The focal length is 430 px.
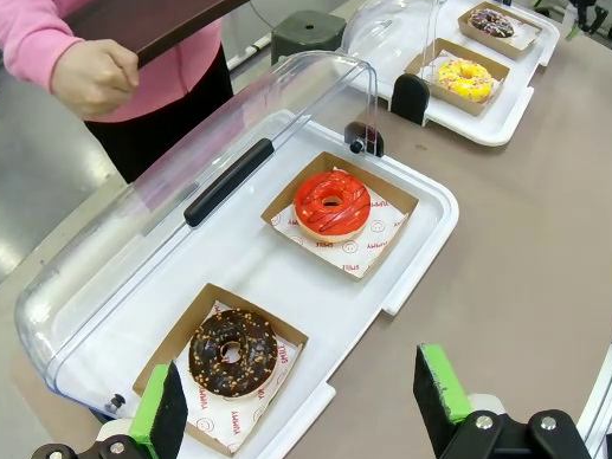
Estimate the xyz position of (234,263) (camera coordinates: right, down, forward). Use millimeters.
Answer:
(-84, 40, 500)

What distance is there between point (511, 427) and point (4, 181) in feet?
8.127

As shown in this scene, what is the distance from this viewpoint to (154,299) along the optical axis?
0.481m

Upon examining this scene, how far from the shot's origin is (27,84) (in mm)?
2357

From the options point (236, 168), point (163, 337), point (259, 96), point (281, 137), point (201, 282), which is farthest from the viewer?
point (201, 282)

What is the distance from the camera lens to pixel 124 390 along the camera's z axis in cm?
41.4

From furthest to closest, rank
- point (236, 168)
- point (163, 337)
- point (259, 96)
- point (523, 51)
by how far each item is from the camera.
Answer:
point (523, 51)
point (163, 337)
point (259, 96)
point (236, 168)

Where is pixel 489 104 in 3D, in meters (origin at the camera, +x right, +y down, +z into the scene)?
(0.292, -0.197, 0.618)

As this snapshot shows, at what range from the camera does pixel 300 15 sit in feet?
5.580

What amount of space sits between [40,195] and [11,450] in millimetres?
1207

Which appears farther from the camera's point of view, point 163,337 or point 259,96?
point 163,337

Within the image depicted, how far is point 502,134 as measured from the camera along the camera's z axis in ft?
1.847

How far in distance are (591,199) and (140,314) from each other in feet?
2.069

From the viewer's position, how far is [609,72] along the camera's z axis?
27.05 inches

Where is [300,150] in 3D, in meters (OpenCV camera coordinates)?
(-0.008, -0.108, 0.581)

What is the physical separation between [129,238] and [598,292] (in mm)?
536

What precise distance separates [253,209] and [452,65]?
402 millimetres

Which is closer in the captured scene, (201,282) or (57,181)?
(201,282)

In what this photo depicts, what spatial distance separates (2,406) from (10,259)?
2.257 feet

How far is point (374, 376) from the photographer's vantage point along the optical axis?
1.398 feet

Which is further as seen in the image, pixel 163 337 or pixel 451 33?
pixel 451 33

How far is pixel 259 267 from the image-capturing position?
49.5 centimetres

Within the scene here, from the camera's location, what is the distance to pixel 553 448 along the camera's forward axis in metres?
0.079
